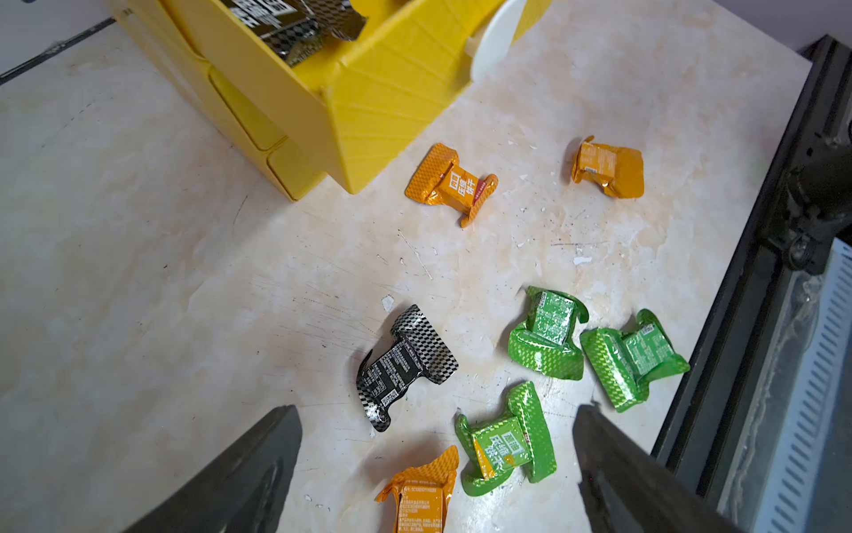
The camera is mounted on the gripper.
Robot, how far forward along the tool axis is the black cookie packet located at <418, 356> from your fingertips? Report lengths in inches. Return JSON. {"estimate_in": 5.0}
